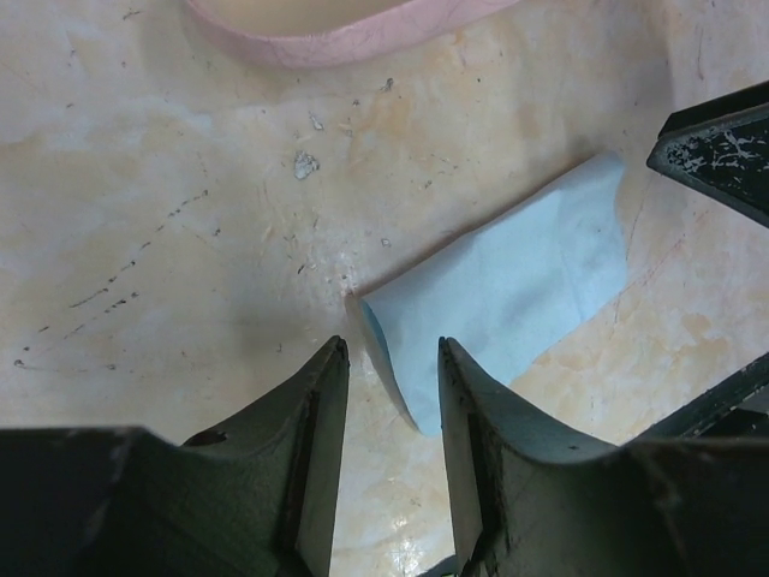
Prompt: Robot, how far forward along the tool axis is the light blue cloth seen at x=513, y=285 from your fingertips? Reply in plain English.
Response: Ignoring sideways offset, the light blue cloth seen at x=513, y=285 is ahead of the fingertips along the tool axis by 49 mm.

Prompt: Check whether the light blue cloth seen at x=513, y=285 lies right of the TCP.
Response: Yep.

